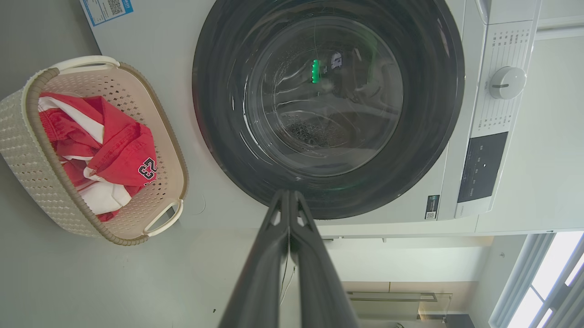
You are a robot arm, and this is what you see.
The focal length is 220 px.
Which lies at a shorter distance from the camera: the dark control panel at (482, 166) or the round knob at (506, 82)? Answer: round knob
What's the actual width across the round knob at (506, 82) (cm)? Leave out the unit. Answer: 5.7
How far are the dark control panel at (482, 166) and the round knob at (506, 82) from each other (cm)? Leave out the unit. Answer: 16.4
